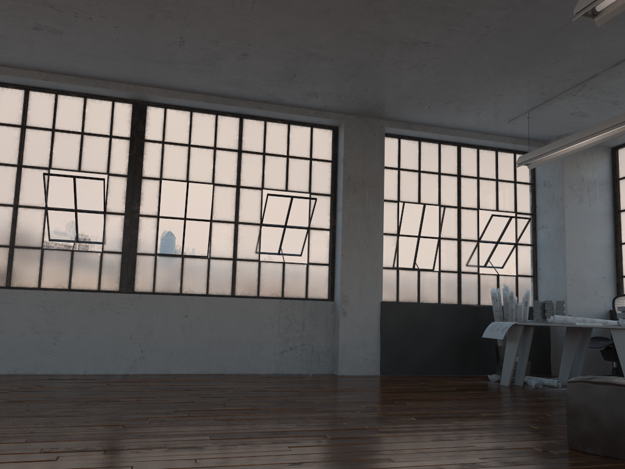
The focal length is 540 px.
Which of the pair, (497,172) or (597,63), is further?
(497,172)

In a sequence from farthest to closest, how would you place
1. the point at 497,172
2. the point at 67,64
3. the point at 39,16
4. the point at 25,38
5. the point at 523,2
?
the point at 497,172 → the point at 67,64 → the point at 25,38 → the point at 39,16 → the point at 523,2

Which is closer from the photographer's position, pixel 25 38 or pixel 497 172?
pixel 25 38

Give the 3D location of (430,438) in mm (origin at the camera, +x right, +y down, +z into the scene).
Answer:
(706, 1130, 3234)

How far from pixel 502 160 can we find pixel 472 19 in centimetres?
353

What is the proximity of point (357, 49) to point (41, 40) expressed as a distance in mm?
3052

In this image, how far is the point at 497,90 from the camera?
19.8 ft

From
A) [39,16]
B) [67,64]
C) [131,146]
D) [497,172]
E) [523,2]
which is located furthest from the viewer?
[497,172]

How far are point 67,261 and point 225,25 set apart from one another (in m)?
3.12

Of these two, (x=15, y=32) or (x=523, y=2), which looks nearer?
(x=523, y=2)

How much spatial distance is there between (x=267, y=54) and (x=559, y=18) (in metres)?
2.66

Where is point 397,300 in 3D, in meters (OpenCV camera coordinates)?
(1.11, 0.67, 7.09)

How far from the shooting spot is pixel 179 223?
6439 millimetres

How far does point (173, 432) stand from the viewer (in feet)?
10.5

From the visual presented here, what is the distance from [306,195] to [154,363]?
11910 millimetres

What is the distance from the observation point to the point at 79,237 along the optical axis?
635cm

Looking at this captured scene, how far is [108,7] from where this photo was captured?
4606 mm

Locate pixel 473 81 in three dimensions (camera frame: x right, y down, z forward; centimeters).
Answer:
(173, -181, 584)

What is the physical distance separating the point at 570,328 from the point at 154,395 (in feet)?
14.9

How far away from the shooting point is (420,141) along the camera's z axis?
7.44 metres

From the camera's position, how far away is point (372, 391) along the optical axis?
17.2ft

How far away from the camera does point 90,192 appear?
600 centimetres

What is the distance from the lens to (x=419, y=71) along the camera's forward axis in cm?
564
